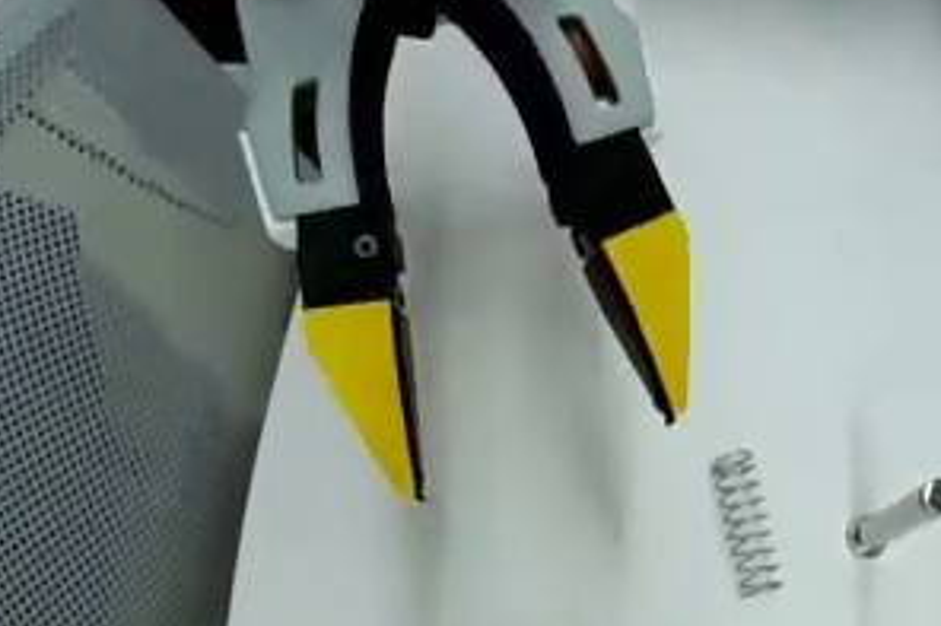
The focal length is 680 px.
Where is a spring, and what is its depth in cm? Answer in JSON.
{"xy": [739, 487], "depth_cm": 23.5}
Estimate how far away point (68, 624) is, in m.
0.205
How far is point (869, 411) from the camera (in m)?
0.252
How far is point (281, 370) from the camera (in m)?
0.261
